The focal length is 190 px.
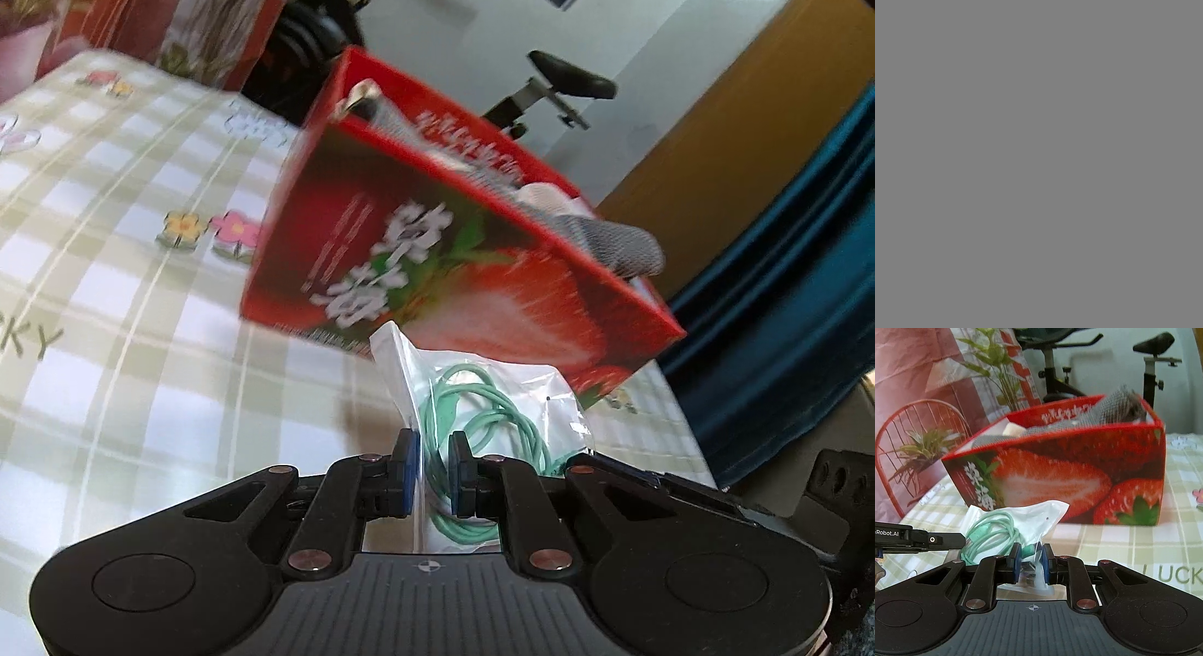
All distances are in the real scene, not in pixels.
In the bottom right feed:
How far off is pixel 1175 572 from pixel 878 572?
1.030 ft

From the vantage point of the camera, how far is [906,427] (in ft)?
1.703

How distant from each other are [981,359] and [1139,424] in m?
0.866

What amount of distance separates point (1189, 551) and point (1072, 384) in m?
1.375

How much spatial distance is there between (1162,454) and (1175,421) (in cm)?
121.0

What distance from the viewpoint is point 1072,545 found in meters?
0.225

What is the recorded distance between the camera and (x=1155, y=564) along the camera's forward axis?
0.537 ft

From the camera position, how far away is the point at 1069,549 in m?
0.220

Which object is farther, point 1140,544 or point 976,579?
point 1140,544

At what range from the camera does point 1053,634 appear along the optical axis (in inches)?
1.67

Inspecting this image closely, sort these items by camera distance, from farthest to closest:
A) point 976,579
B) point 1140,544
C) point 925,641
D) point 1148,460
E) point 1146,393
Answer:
point 1146,393
point 1140,544
point 1148,460
point 976,579
point 925,641

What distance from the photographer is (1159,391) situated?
0.898 meters

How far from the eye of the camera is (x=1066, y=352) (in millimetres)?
1080

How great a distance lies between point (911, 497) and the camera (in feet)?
1.882

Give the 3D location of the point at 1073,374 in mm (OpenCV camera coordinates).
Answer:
(256, -862, 1164)

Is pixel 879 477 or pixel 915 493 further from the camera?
pixel 915 493

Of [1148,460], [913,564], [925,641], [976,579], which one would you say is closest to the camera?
[925,641]

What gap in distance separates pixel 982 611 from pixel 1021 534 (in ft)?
0.393

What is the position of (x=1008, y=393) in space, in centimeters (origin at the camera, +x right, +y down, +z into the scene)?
(-14.8, -50.5, 86.0)

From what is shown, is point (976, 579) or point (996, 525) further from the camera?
point (996, 525)

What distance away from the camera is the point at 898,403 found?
1.547 feet

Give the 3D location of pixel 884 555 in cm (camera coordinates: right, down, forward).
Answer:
(-39.2, 15.2, 33.6)

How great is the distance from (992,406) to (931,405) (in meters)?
0.305
